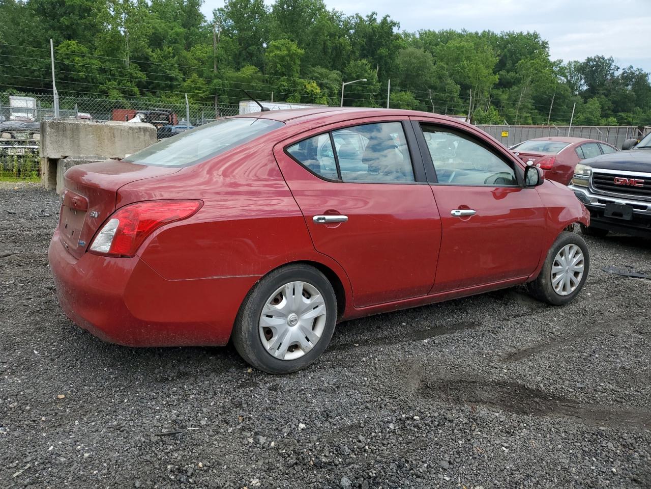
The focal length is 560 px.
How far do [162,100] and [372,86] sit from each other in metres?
39.3

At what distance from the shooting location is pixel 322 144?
347 cm

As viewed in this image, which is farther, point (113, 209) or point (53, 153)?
point (53, 153)

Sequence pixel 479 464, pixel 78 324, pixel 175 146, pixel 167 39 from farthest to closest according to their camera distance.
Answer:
pixel 167 39 → pixel 175 146 → pixel 78 324 → pixel 479 464

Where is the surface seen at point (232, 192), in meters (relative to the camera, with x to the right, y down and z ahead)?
(-0.51, -0.29, 3.04)

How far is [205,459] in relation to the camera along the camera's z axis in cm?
253

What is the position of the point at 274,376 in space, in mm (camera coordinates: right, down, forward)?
(-306, 788, 3326)

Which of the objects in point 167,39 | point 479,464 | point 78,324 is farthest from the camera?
point 167,39

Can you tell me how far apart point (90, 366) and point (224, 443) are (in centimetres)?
117

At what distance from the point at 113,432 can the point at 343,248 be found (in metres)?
1.60

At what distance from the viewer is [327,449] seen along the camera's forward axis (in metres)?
2.65

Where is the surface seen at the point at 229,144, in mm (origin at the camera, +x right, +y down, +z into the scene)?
(-580, -601, 3340)

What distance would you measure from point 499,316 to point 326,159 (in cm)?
216

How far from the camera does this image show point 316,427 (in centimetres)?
282

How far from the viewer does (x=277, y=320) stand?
10.6 ft

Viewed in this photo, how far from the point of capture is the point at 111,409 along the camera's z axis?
2893 millimetres

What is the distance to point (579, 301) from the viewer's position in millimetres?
5121

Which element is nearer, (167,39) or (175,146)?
(175,146)

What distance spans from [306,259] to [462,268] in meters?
1.40

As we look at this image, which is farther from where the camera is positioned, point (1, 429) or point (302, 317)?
point (302, 317)

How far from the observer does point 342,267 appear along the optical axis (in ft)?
11.2

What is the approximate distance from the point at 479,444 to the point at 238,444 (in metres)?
1.17

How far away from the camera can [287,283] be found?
126 inches
